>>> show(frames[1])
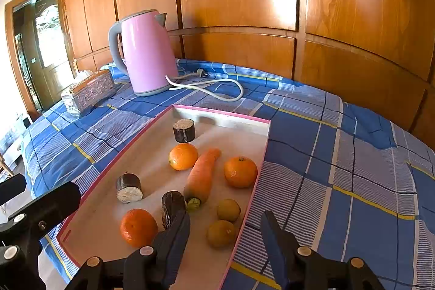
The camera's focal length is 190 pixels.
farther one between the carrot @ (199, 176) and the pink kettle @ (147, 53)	The pink kettle.
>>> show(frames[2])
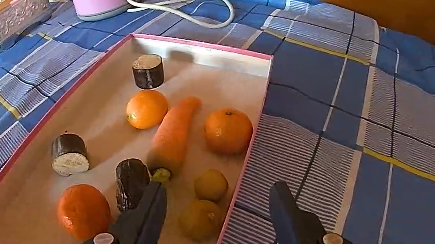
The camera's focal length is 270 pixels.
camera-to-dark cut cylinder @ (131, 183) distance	167mm.
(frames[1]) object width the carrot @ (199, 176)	28mm.
